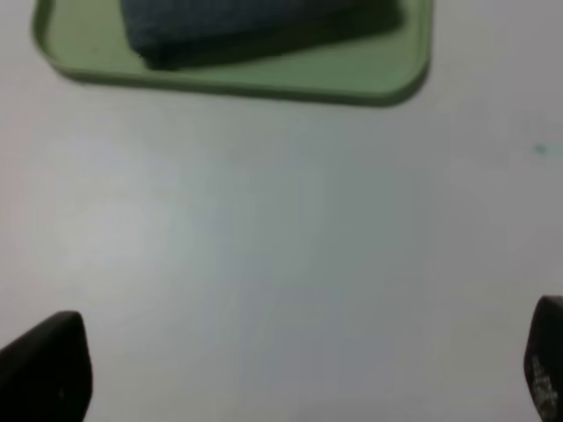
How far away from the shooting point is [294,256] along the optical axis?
302mm

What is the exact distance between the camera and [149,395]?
0.279 m

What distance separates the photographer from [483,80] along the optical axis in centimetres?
33.5

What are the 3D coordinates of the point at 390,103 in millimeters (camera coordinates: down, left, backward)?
(-65, -68, -333)

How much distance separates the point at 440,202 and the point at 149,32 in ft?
0.665

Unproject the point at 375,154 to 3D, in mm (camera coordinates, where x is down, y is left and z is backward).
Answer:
(-32, -57, -322)

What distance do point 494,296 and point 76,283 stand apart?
23.0 cm

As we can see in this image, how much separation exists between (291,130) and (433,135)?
0.086m

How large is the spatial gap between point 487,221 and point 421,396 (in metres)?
0.103

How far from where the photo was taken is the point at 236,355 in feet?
0.934

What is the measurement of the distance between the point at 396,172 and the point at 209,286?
0.127 meters

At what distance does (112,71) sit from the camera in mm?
345

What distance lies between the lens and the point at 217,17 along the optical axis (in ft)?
1.084

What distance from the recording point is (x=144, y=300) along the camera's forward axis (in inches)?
11.70

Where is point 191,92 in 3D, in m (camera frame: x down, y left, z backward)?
(-0.074, 0.057, -0.342)

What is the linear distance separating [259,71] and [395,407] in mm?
211

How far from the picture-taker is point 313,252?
30.3 centimetres

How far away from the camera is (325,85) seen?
334mm
